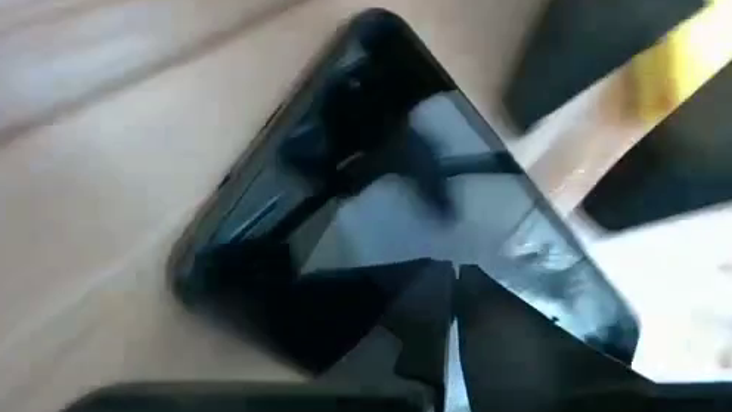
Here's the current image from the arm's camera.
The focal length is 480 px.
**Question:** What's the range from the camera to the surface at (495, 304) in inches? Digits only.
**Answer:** 3.2

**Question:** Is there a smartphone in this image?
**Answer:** Yes.

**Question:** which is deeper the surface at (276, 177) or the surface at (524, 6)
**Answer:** surface at (524, 6)

